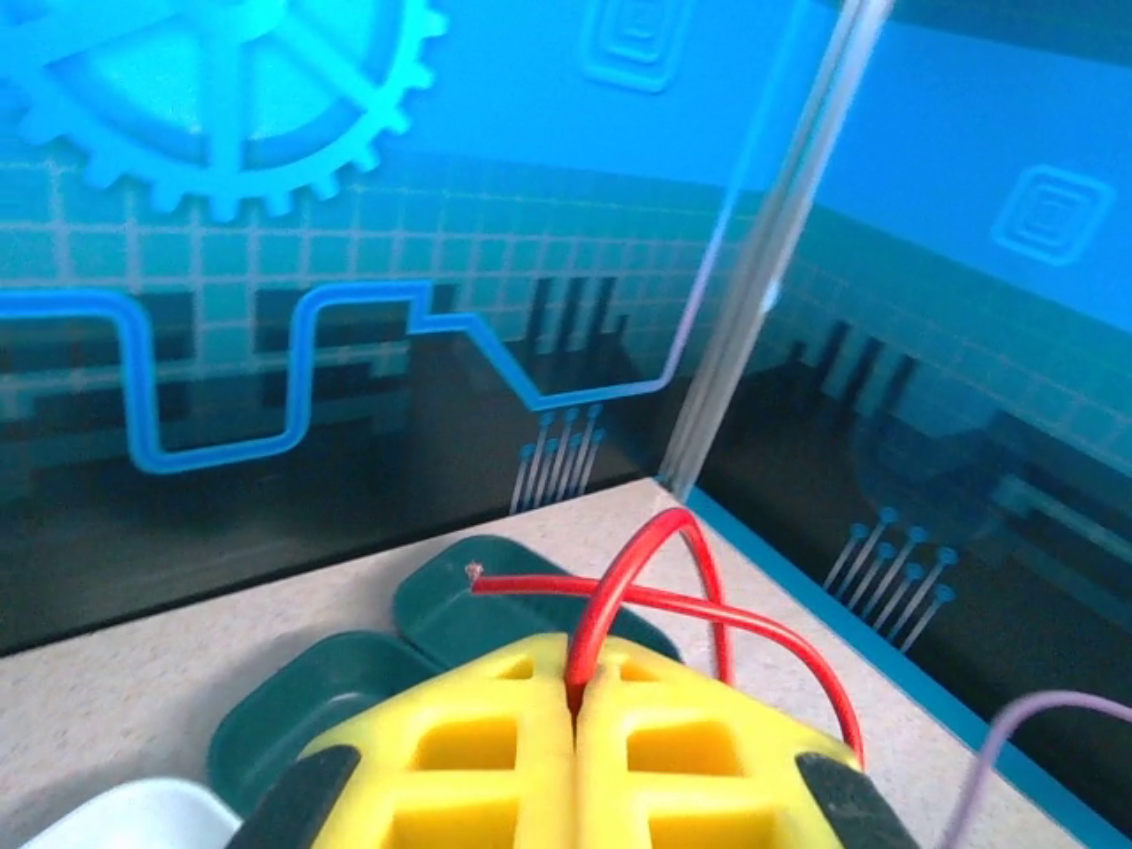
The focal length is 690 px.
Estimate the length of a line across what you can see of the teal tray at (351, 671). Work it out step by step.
Actual span ≈ 15.9 cm
Edges: (210, 782), (399, 640)
Apparent span = √((399 - 210)² + (782 - 640)²) = 236 px
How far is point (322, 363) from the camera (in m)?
0.570
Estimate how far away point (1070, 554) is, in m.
0.650
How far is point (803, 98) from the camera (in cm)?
75.4
